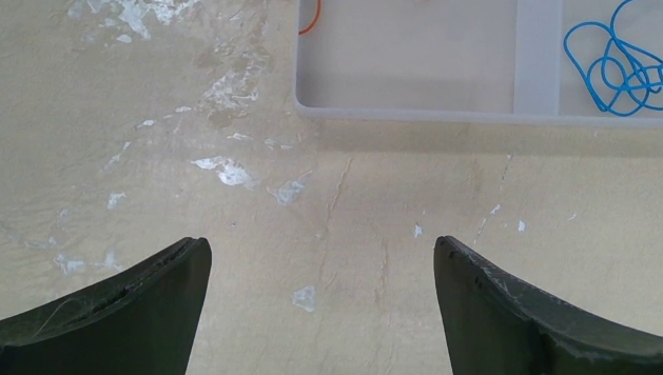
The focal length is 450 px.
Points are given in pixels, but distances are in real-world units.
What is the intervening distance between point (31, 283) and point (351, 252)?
19.8 centimetres

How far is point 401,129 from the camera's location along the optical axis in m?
0.291

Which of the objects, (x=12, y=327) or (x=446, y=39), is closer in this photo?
(x=12, y=327)

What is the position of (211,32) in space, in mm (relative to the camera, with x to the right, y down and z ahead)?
(-74, -96, 278)

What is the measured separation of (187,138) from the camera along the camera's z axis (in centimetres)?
28.2

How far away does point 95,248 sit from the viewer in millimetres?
284

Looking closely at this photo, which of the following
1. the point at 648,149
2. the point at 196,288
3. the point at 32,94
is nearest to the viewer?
the point at 196,288

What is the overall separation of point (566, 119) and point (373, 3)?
0.136 metres

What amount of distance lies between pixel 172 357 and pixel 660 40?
35.2 cm

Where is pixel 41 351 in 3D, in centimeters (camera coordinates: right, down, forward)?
(-4.2, 2.4, 6.7)

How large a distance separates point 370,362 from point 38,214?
0.750 ft

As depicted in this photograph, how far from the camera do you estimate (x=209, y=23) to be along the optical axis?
27.8cm

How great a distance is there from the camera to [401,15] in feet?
0.927

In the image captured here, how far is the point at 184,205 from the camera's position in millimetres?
286

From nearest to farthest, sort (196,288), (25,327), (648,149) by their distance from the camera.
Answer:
(25,327)
(196,288)
(648,149)

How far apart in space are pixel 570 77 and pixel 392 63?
12.1 centimetres

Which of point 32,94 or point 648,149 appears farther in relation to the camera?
point 648,149

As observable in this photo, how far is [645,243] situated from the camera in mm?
310

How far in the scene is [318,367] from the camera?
30.0cm

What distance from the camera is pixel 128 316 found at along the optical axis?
0.093m

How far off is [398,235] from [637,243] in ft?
0.558

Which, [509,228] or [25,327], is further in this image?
[509,228]

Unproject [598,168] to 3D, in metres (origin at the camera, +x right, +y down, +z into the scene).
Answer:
(0.183, -0.013, 0.303)
